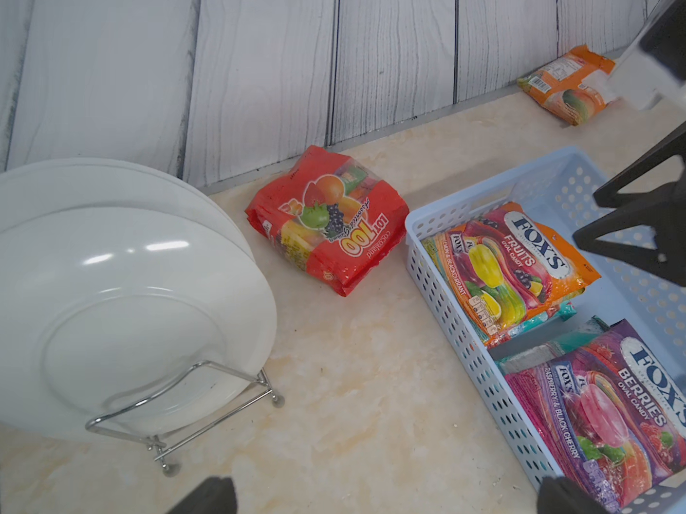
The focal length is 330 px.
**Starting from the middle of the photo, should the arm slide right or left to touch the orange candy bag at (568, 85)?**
right

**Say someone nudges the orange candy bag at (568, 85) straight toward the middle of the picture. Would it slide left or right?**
left

